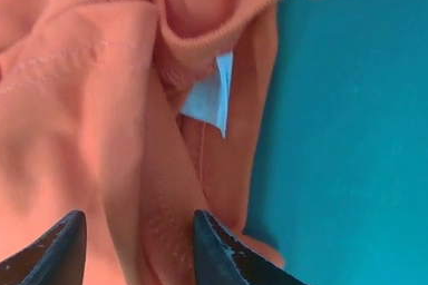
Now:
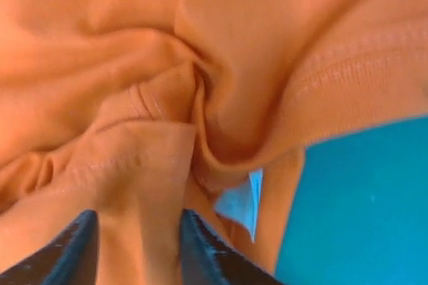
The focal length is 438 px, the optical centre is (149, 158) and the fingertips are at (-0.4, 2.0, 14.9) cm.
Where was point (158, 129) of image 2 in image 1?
[114, 11]
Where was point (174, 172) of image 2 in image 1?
[130, 60]
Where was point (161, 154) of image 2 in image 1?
[118, 42]
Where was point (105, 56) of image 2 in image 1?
out of view
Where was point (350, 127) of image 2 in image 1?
out of view
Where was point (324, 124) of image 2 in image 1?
out of view
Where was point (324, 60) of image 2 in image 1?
out of view
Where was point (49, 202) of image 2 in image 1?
out of view
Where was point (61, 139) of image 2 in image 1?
[10, 39]
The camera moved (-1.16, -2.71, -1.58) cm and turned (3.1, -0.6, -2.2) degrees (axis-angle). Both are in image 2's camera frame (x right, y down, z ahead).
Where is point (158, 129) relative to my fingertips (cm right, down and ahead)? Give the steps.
Same point in image 1: (114, 11)
Lens distortion: small
Corrected for the turn = (114, 11) rotated by (-3.1, 0.6, 2.2) degrees = (124, 36)
Disparity in y = 36 − 129 = -93 px
Pixels from centre = 36 − 158 = -122 px
Depth = (focal length × move down − pixels from centre × move ahead) / disparity = (438 × (-2.71) − (-122) × (-1.58)) / (-93) = (-1186.98 − 192.76) / (-93) = -1379.74 / (-93) = 14.8 cm
Right of the camera = (x − centre x) × depth / focal length = (158 − 149) × 14.8 / 438 = 0.3 cm
Down from the camera = (y − centre y) × depth / focal length = (129 − 158) × 14.8 / 438 = -1.0 cm
From the fingertips = (right, down, depth) − fingertips = (0.3, -1.0, 14.8) − (-0.4, 2.0, 14.9) = (0.7, -3.0, -0.1) cm
If I closed now, would that point be between the fingertips? no
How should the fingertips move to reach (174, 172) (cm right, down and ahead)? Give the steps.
Same point in image 1: (130, 60)
Lens distortion: small
Corrected for the turn = (130, 60) rotated by (-3.1, 0.6, 2.2) degrees = (138, 84)
Disparity in y = 84 − 172 = -88 px
Pixels from centre = 84 − 158 = -74 px
Depth = (focal length × move down − pixels from centre × move ahead) / disparity = (438 × (-2.71) − (-74) × (-1.58)) / (-88) = (-1186.98 − 116.92) / (-88) = -1303.9 / (-88) = 14.8 cm
Right of the camera = (x − centre x) × depth / focal length = (174 − 149) × 14.8 / 438 = 0.8 cm
Down from the camera = (y − centre y) × depth / focal length = (172 − 158) × 14.8 / 438 = 0.5 cm
From the fingertips = (right, down, depth) − fingertips = (0.8, 0.5, 14.8) − (-0.4, 2.0, 14.9) = (1.2, -1.5, -0.1) cm
If I closed now, would that point be between the fingertips? maybe
